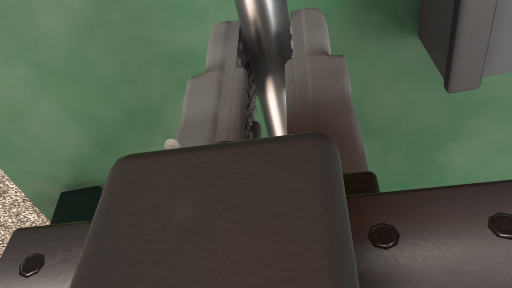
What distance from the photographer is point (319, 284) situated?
0.136 feet

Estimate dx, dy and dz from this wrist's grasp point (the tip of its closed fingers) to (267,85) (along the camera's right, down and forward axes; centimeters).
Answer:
(-0.2, 1.3, -0.5)

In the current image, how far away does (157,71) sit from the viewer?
27.7 cm

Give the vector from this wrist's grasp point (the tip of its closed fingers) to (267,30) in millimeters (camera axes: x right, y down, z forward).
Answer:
(-2, -1, -20)

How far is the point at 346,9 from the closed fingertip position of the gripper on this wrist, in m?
0.118

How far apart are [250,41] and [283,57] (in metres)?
0.012

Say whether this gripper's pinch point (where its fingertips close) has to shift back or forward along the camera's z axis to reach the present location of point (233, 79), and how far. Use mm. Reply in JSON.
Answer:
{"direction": "back", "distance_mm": 32}

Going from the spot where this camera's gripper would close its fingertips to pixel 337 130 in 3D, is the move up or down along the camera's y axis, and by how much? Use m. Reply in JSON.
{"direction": "down", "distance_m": 0.030}

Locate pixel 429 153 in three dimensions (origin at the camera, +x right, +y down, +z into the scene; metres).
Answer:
(0.137, 0.008, 0.344)

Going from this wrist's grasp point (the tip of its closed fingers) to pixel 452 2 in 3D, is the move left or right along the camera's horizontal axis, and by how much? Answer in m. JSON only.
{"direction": "right", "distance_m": 0.086}

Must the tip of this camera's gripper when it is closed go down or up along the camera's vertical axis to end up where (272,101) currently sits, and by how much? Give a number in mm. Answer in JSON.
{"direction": "down", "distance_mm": 18}

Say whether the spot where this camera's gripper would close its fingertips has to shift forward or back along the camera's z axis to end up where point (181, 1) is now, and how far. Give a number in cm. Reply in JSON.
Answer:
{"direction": "forward", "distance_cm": 9.0}

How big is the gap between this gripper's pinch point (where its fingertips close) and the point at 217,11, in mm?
108

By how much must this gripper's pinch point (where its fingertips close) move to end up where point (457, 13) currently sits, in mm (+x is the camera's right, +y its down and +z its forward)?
(85, -25, 42)

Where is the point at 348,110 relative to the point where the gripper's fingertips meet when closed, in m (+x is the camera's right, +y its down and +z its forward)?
(0.016, 0.026, -0.051)

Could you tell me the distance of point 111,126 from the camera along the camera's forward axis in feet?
1.008

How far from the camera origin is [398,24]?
26.2 cm

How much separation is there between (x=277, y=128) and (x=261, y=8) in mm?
50

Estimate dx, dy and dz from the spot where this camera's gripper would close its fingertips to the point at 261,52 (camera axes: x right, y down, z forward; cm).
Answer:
(-0.4, 0.4, -1.4)
